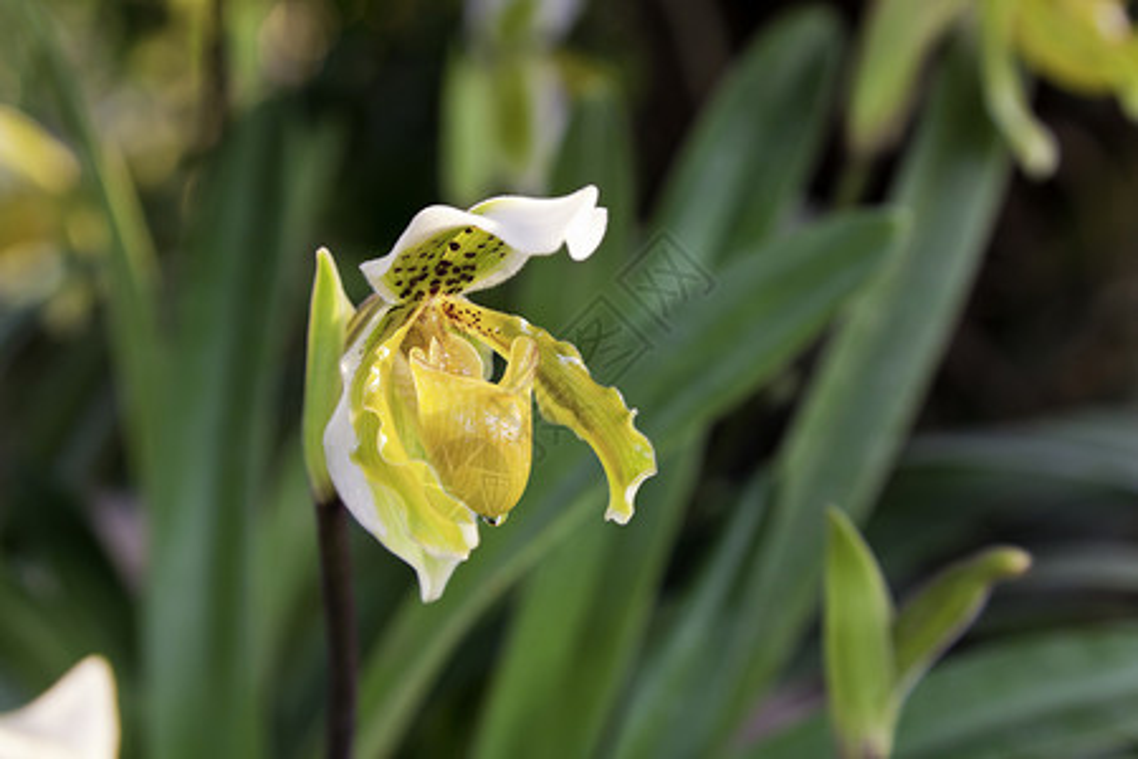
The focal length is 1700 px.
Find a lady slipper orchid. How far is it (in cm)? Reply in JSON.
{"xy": [446, 390], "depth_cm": 29.6}
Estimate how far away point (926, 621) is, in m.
0.370
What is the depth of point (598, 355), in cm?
30.2
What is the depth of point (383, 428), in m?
0.287
